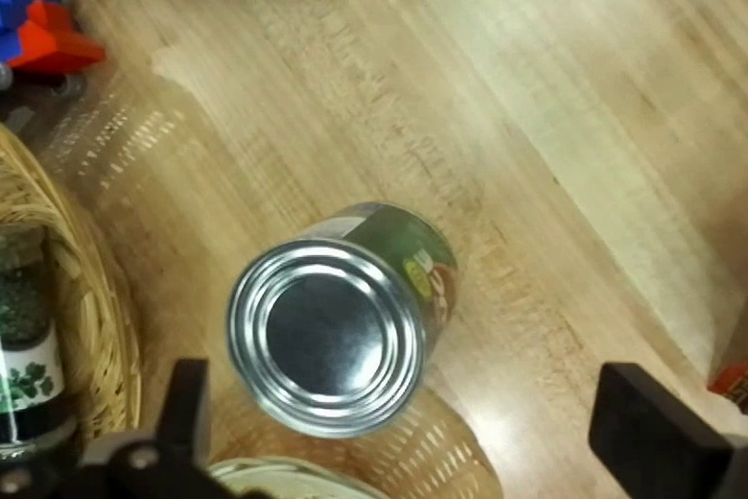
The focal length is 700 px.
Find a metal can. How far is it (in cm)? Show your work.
Location: (342, 300)
Endpoints: (245, 270), (427, 355)
Size in pixels = sqrt((427 - 245)^2 + (355 - 270)^2) = 201 px
Actual size: about 6.3 cm
Depth = focal length * actual size / size in pixels = 700 * 6.3 / 201 = 21.9 cm
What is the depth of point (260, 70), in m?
0.28
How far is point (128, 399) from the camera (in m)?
0.30
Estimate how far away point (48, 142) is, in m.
0.34
